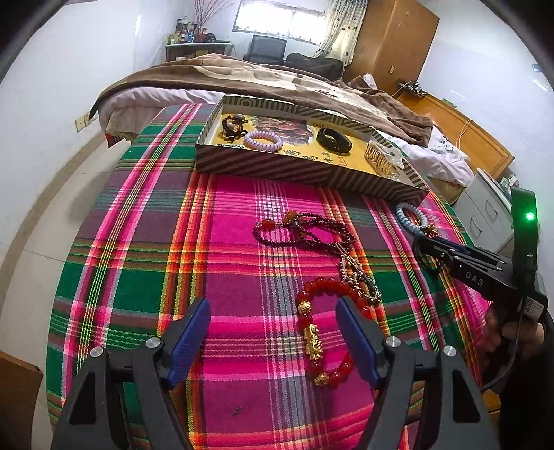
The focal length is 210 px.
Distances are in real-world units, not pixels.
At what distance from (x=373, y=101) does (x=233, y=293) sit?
6.212 feet

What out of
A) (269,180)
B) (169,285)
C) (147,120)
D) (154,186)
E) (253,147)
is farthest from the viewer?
(147,120)

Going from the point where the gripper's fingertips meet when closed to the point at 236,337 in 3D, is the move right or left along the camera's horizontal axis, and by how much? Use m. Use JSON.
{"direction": "left", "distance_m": 0.024}

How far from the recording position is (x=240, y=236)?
0.17 metres

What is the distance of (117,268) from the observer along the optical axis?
0.13 m

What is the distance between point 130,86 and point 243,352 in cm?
85.3

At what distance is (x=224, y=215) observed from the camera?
0.605 ft

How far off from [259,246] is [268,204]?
0.05 m

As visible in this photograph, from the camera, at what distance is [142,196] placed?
177 millimetres

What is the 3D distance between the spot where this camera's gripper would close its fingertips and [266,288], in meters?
0.02

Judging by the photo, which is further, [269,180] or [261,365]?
[269,180]

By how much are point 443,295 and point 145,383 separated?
10.69 inches

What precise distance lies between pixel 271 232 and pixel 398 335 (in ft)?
0.47

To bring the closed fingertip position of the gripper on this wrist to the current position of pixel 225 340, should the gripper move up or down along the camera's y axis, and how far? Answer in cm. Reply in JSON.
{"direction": "down", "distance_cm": 2.6}

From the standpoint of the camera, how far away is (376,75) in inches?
58.60

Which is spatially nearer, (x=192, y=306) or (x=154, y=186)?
(x=192, y=306)

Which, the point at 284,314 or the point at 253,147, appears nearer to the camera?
the point at 284,314

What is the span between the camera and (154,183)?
0.19m

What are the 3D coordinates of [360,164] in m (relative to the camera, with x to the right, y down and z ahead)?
(0.139, -0.127, 0.309)

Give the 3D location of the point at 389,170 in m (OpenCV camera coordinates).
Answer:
(0.180, -0.112, 0.287)

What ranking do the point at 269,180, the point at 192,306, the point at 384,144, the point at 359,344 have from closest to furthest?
the point at 359,344
the point at 192,306
the point at 269,180
the point at 384,144

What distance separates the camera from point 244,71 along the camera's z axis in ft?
2.63

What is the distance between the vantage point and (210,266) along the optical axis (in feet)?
0.49

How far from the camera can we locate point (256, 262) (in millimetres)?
161

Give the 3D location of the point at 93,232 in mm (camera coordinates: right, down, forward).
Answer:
(-163, -9, 139)

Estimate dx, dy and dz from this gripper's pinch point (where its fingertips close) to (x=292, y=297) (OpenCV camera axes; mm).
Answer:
(13, 5, 19)

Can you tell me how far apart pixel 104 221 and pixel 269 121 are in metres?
0.32
